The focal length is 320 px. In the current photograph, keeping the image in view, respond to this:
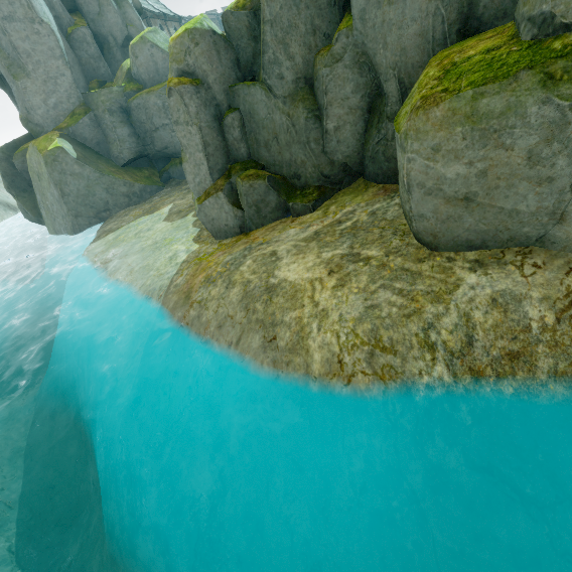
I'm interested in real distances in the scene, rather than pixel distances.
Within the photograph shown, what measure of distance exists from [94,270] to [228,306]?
10.5 metres

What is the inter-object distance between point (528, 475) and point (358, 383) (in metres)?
2.70

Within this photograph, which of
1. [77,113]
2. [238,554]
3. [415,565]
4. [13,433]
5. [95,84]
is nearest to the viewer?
[415,565]

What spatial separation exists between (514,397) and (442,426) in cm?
112

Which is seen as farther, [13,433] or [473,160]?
[13,433]

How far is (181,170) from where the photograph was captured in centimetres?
2415

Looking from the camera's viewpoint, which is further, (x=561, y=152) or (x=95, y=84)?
(x=95, y=84)

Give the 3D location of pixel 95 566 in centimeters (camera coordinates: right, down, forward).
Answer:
(-578, 855, 989)

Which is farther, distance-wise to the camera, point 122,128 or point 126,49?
point 126,49

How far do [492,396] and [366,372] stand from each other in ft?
6.23

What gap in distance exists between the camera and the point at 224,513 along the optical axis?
6.27 m

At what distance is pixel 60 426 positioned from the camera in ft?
47.7

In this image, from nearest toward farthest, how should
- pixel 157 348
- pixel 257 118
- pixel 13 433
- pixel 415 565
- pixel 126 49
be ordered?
pixel 415 565 < pixel 157 348 < pixel 257 118 < pixel 13 433 < pixel 126 49

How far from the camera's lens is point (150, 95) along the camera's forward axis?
21.8 meters

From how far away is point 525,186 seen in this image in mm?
4568

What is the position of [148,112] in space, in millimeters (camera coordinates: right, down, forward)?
(-9267, -11756, 22534)

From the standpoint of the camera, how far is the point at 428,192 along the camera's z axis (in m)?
5.14

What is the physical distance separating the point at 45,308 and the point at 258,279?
24693 millimetres

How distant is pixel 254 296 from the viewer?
7.33 meters

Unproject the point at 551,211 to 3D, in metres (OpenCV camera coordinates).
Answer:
(3.96, -1.10, 4.66)

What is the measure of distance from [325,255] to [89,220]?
21.5 m

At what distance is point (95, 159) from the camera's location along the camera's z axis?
22.9 metres

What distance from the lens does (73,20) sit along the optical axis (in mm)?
24741
